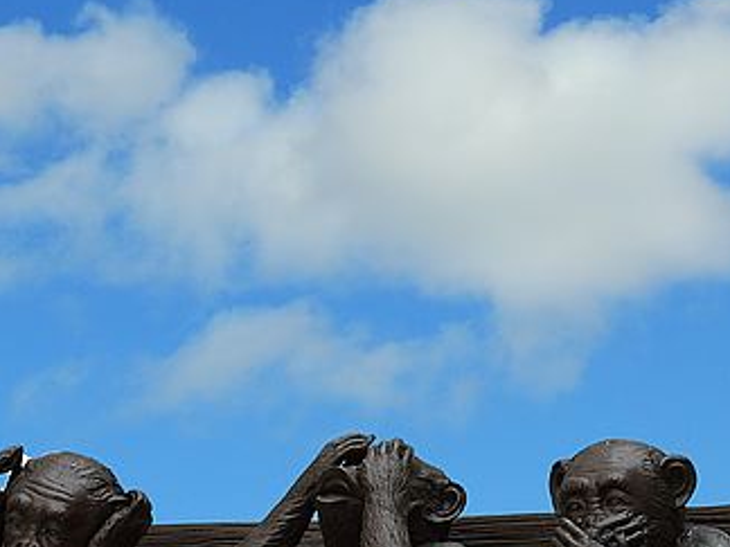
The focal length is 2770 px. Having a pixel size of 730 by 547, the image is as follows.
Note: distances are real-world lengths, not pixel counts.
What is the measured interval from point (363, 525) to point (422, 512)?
21 centimetres

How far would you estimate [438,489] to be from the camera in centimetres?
656

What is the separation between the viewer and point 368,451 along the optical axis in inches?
255

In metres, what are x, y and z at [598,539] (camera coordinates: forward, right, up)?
(6.23, 0.52, -0.60)

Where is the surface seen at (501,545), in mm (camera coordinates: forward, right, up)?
(6949, 341, -683)

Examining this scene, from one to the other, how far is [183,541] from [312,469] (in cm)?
81

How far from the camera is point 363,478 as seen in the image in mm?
6432

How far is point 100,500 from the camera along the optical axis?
6604 mm

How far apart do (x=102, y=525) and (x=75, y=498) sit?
0.36 ft

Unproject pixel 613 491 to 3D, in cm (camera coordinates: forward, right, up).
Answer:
(631, 56, -50)

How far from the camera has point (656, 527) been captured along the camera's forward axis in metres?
6.33

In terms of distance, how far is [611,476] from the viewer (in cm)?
632

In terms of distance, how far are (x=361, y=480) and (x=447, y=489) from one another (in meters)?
0.25

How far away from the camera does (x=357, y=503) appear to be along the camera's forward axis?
21.2 ft

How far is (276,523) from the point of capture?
652cm

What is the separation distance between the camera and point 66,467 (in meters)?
6.65
